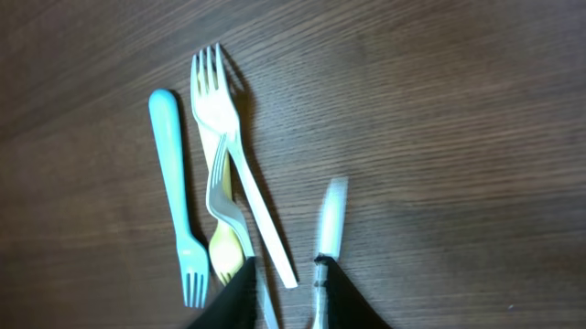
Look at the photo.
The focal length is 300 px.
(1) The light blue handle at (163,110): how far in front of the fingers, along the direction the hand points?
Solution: About 122 millimetres, forward only.
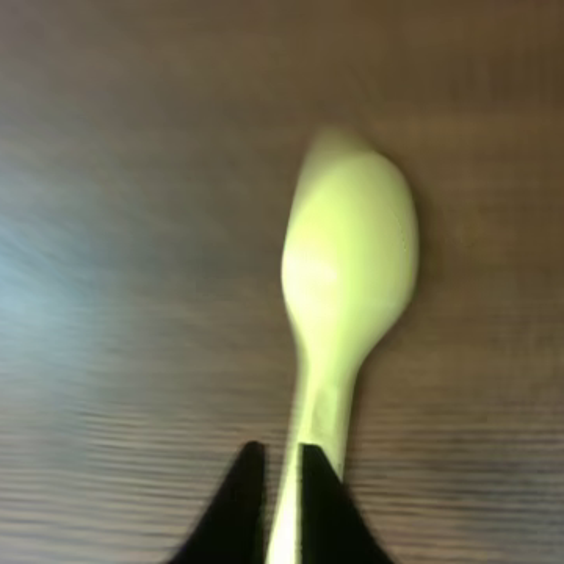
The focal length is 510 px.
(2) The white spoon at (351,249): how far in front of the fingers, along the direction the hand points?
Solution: About 39 millimetres, forward only.
